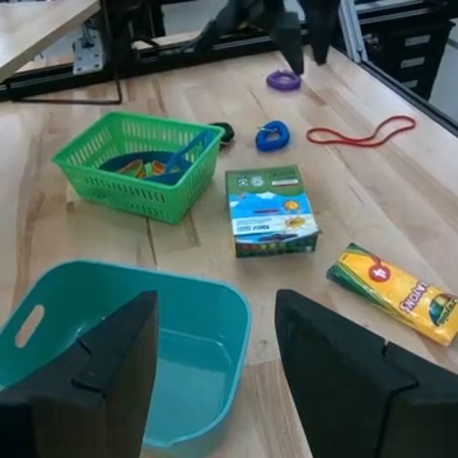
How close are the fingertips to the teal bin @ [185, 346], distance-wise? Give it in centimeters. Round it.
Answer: 21 cm
